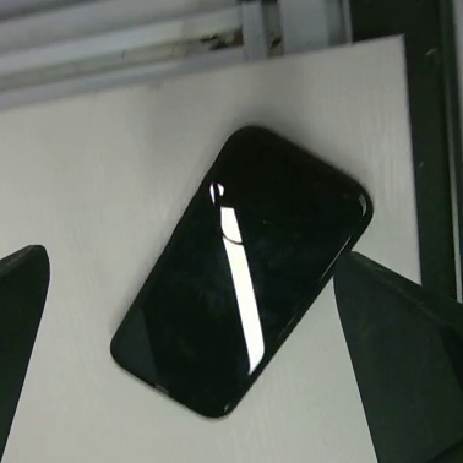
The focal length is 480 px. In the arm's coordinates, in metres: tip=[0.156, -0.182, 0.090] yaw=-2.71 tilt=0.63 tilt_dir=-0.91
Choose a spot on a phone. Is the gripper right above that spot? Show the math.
Phone: at (241, 270)
Going straight down, the gripper lands at: (224, 193)
Gap right in the image ~ 0.010 m
Gap up in the image ~ -0.038 m
Image right, in the arm's axes = (cos(yaw), sin(yaw)) = (cos(-2.71), sin(-2.71)) = (-0.908, -0.418)
Image up, in the arm's axes = (-sin(yaw), cos(yaw)) = (0.418, -0.908)
Move = gap right * image right + gap up * image up = 0.010 * (-0.908, -0.418) + (-0.038) * (0.418, -0.908) = (-0.025, 0.030) m
New position = tip + move = (0.156, -0.182) + (-0.025, 0.030) = (0.131, -0.152) m
Distance to move = sqrt((-0.025)**2 + 0.030**2) = 0.039 m
Lined up (within 0.02 m)? 0.039 >= 0.02, so no
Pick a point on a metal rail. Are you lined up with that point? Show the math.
Metal rail: at (118, 41)
Going straight down, the gripper lands at: (224, 193)
Gap right in the image ~ -0.057 m
Gap up in the image ~ 0.072 m
Image right, in the arm's axes = (cos(yaw), sin(yaw)) = (cos(-2.71), sin(-2.71)) = (-0.908, -0.418)
Image up, in the arm's axes = (-sin(yaw), cos(yaw)) = (0.418, -0.908)
Move = gap right * image right + gap up * image up = -0.057 * (-0.908, -0.418) + 0.072 * (0.418, -0.908) = (0.082, -0.042) m
New position = tip + move = (0.156, -0.182) + (0.082, -0.042) = (0.238, -0.224) m
Distance to move = sqrt(0.082**2 + (-0.042)**2) = 0.092 m
Lined up (within 0.02 m)? 0.092 >= 0.02, so no
